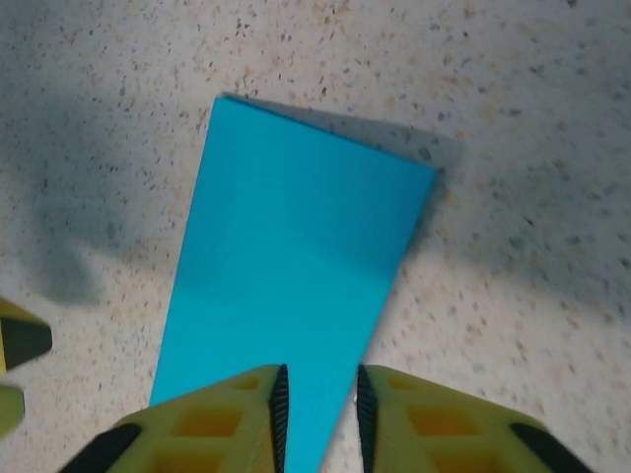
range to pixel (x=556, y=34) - 108 millimetres.
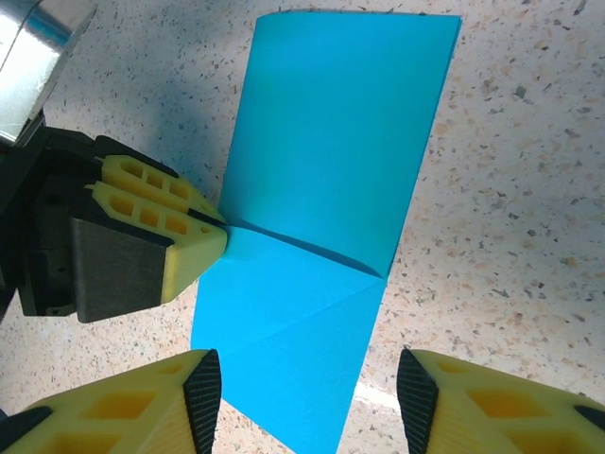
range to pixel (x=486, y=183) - 130 millimetres.
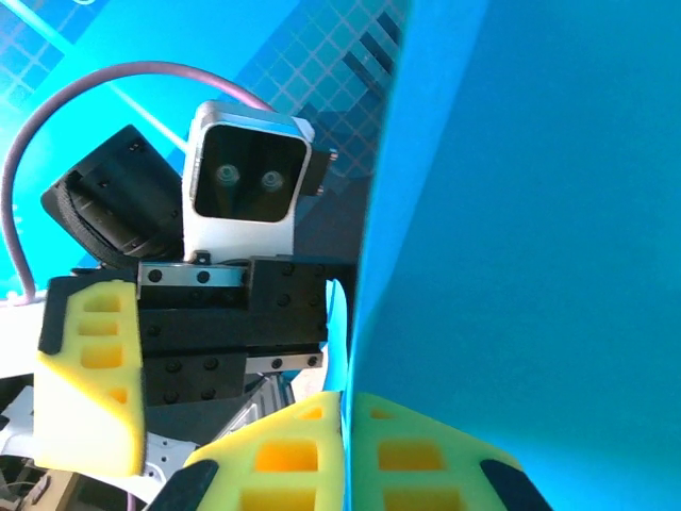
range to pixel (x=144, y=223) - 227 millimetres.
